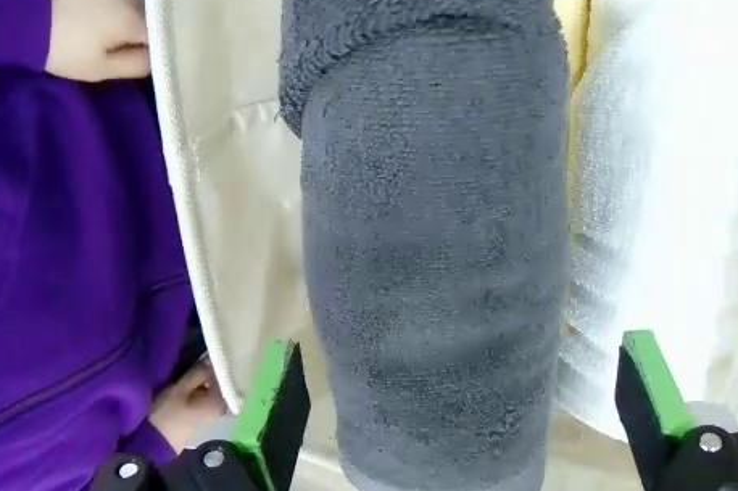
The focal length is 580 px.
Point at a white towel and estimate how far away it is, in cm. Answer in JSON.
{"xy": [674, 166], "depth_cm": 16.7}
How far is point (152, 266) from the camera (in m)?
0.428
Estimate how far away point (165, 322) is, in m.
0.456
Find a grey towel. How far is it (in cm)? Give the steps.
Location: (431, 214)
Edges: (303, 211), (566, 211)
Apparent size = 566 - 303 = 263 px
True size ≈ 6.7 cm
Depth = focal length · true size / apparent size = 580 · 6.7 / 263 = 14.8 cm
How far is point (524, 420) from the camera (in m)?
0.159
